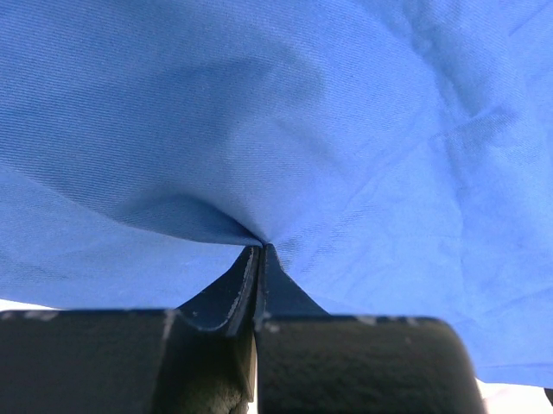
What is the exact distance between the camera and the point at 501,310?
0.28 meters

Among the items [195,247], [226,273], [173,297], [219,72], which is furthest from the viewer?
[173,297]

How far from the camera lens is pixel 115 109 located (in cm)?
12.0

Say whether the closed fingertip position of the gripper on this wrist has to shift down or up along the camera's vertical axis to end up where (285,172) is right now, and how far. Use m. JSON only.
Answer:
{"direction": "up", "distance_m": 0.033}

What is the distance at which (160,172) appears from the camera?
13.5 centimetres

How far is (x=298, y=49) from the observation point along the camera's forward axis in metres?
0.12

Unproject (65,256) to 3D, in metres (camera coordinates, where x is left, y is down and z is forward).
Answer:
(0.098, 0.023, 0.159)

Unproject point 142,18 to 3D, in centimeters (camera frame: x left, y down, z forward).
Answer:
(4.1, -6.0, 10.6)

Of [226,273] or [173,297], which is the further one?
[173,297]

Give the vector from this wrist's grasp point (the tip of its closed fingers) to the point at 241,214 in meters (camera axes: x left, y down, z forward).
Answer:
(0.009, -0.014, 0.008)

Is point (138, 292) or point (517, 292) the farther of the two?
point (517, 292)

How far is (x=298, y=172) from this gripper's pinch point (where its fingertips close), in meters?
0.04

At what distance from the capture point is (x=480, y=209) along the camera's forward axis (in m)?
0.20

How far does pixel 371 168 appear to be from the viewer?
172mm

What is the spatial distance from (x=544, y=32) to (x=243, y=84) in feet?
0.47

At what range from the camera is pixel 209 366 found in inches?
1.96

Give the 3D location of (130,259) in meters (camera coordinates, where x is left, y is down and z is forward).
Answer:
(0.072, 0.026, 0.172)

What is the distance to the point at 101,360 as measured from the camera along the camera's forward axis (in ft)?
0.10

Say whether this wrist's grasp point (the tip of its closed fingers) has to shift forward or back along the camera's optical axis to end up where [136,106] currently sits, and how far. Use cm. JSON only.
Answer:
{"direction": "back", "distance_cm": 2.7}

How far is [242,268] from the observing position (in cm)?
10.8

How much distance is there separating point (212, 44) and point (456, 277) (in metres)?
0.24

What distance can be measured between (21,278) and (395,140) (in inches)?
7.58

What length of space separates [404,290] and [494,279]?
67 millimetres

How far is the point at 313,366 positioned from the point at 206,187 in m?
0.12

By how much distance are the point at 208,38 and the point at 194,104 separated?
2.4 cm

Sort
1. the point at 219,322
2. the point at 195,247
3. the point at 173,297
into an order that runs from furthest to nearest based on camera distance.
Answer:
the point at 173,297 > the point at 195,247 > the point at 219,322

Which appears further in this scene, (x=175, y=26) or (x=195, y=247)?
(x=195, y=247)
